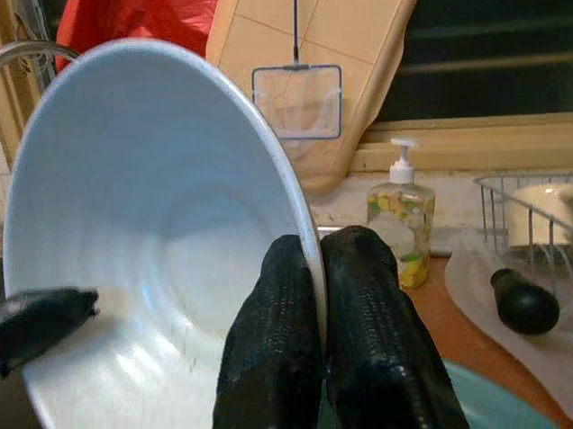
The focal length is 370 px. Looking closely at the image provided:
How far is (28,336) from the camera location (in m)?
0.151

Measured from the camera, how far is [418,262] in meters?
0.441

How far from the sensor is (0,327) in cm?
14.6

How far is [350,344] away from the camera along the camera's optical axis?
0.199 feet

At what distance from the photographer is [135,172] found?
6.40 inches

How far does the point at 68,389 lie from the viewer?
0.164 metres

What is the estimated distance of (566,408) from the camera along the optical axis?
0.257 meters

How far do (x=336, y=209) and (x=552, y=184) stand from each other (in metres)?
0.281

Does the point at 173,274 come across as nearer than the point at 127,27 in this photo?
Yes

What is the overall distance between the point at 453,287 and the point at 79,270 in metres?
0.381

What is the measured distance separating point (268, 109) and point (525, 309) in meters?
0.382

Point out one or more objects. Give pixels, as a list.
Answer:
- clear soap dispenser (400, 227)

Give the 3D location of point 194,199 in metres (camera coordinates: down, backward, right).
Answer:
(-0.007, -0.158, -0.041)

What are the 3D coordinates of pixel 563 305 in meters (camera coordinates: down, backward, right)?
(0.090, -0.357, 0.273)

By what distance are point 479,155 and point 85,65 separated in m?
0.531

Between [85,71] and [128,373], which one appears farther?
[128,373]

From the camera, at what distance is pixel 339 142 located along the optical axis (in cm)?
53.3

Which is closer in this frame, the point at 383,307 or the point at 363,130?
the point at 383,307
